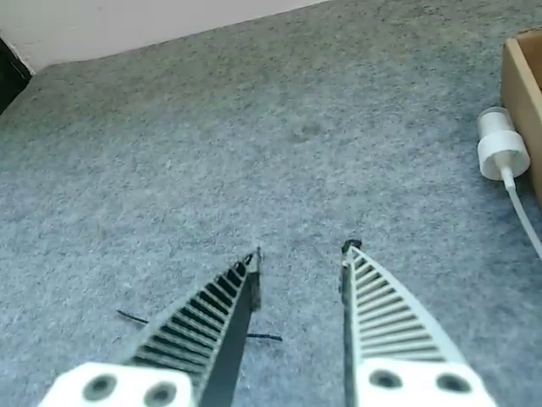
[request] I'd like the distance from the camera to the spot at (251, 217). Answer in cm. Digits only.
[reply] 25.2
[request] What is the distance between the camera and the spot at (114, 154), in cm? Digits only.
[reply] 35.0
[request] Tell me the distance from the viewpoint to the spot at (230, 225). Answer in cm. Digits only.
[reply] 25.4
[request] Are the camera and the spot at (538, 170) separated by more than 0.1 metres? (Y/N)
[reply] Y
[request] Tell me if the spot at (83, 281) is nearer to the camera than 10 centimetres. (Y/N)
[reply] N
